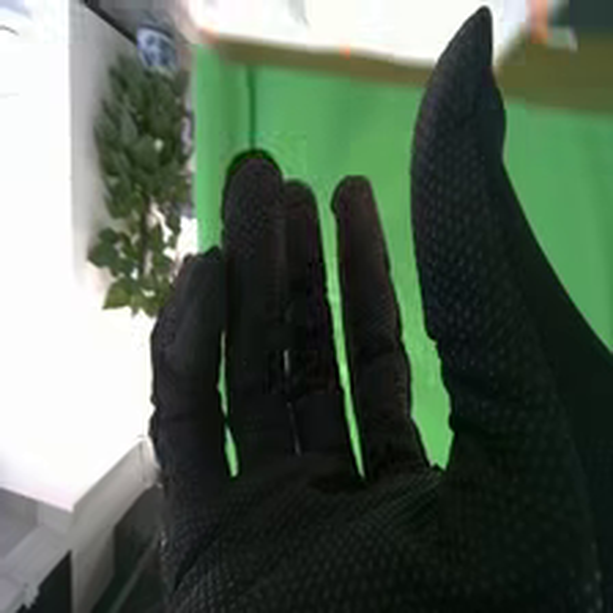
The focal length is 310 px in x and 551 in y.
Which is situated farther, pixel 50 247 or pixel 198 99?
pixel 50 247

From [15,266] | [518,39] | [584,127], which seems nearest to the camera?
[518,39]

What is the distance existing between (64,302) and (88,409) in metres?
0.601

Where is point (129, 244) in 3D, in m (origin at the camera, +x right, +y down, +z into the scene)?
(-1.586, -0.296, 2.717)

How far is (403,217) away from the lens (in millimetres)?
1139

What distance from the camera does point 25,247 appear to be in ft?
7.513

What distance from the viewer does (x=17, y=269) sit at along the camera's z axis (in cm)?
228.7

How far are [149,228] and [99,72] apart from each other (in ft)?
2.576

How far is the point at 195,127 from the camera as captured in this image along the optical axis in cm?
125.7

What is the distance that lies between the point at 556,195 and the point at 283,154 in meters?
0.948

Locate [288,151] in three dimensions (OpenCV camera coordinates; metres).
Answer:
(-0.081, -0.334, 1.202)

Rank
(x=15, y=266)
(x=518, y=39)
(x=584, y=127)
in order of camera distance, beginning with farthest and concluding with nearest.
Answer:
(x=15, y=266), (x=584, y=127), (x=518, y=39)

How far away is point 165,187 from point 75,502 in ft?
5.709

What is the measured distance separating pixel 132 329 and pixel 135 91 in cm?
125.3

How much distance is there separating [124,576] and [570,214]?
12.578 ft

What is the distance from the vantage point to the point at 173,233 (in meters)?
2.930

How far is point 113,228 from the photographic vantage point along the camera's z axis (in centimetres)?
266.5

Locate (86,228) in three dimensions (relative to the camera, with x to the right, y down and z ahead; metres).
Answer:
(-1.853, -0.355, 2.544)

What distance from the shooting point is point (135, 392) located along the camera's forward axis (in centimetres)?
315.4

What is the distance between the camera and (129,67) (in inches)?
102.85

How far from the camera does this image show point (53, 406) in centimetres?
257.7

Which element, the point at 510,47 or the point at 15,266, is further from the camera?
the point at 15,266

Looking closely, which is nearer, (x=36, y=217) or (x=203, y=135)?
(x=203, y=135)
